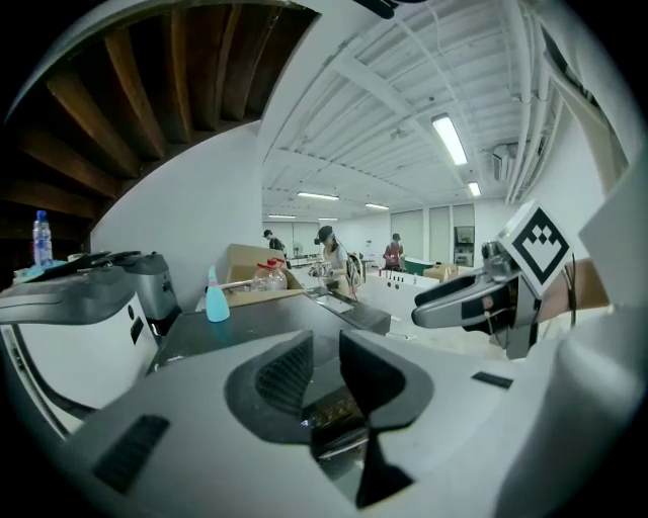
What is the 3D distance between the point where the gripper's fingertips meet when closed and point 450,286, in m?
0.197

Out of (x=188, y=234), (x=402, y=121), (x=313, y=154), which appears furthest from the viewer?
(x=313, y=154)

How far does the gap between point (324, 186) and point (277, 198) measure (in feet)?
5.629

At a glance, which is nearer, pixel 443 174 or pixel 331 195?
pixel 443 174

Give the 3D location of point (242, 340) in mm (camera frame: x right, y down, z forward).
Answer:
(-239, 240, 374)

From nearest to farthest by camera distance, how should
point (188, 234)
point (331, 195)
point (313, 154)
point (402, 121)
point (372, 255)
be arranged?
1. point (188, 234)
2. point (402, 121)
3. point (313, 154)
4. point (331, 195)
5. point (372, 255)

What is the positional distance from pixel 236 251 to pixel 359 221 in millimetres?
5417

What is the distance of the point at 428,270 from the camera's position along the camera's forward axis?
387.4cm

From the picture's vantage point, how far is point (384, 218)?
5648mm

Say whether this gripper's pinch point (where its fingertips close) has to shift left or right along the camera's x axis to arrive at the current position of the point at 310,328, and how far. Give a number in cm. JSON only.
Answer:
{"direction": "left", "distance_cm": 5.8}

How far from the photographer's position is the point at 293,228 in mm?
6316

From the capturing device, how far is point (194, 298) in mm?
1176

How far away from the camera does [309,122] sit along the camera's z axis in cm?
155.4

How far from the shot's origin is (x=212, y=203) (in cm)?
121.0

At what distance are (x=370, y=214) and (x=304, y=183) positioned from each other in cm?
322.8

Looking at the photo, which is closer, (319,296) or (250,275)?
(250,275)

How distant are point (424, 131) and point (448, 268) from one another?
3.737 m

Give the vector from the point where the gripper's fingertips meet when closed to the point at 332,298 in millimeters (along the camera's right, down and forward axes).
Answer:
(56, 368, 1380)

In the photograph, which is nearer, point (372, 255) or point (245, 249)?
point (245, 249)

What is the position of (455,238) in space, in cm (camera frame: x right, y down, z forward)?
(467.8, -67.2, 458.2)

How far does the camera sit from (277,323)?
482 millimetres

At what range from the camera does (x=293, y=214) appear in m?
5.711

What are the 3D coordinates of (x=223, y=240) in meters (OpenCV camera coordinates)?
(-1.004, -0.161, 1.329)

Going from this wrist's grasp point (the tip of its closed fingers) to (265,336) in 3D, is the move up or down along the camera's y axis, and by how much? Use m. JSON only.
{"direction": "down", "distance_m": 0.182}

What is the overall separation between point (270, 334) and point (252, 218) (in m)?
1.413

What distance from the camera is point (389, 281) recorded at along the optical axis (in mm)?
3120

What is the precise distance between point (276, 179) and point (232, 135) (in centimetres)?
220.7
